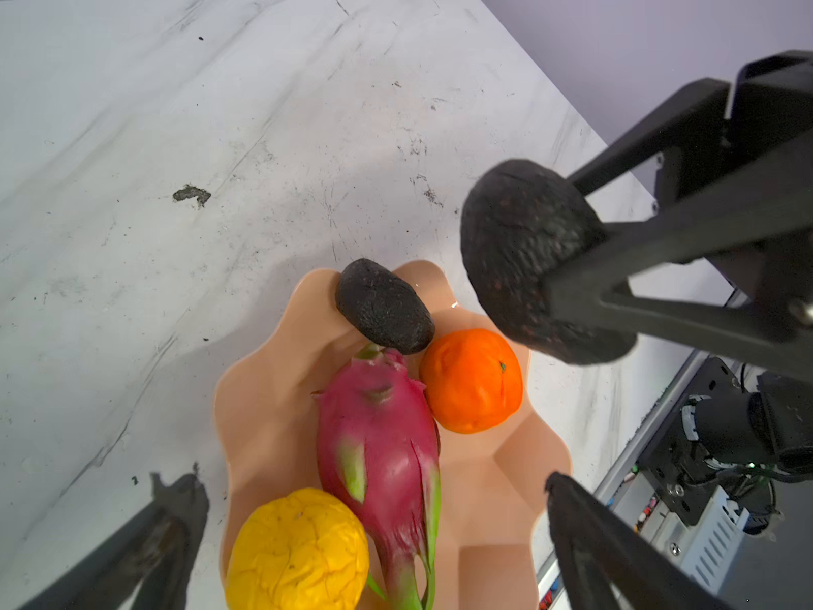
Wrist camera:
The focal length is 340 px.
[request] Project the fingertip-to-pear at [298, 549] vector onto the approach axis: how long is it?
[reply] 0.032 metres
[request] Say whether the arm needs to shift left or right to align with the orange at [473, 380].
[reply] right
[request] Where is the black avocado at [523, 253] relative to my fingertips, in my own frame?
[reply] right: 0.050 metres, up: 0.049 metres, forward: 0.049 metres
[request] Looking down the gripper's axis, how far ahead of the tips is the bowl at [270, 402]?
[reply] 0.130 metres
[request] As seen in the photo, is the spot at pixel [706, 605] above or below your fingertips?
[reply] below
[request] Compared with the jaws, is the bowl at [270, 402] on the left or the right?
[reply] left
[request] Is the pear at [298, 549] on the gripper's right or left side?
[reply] left
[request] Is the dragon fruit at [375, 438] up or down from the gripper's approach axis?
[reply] down
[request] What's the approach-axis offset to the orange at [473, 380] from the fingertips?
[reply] 0.123 metres
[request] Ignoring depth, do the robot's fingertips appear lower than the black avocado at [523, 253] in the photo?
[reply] yes
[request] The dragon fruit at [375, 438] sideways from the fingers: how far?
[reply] left: 0.001 metres
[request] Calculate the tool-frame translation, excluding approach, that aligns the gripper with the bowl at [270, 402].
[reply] left: 0.077 metres, down: 0.084 metres
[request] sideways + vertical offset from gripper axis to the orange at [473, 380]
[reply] right: 0.065 metres, down: 0.061 metres
